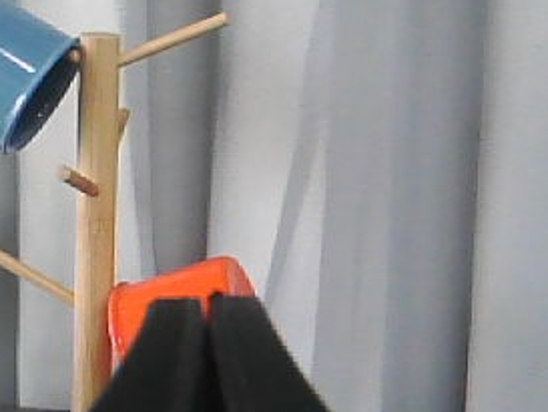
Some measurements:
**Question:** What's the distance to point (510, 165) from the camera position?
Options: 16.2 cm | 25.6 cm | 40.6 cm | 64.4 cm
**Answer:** 64.4 cm

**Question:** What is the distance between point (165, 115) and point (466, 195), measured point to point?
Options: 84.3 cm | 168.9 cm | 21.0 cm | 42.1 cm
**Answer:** 21.0 cm

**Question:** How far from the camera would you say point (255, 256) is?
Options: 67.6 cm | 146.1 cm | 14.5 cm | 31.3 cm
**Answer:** 67.6 cm

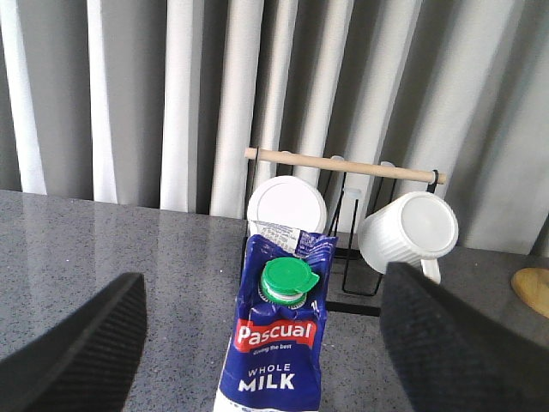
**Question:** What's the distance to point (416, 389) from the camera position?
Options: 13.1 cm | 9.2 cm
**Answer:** 9.2 cm

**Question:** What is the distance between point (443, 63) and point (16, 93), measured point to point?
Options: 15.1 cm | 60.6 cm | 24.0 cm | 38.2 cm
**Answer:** 60.6 cm

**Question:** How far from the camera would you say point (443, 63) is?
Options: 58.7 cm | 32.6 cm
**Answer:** 58.7 cm

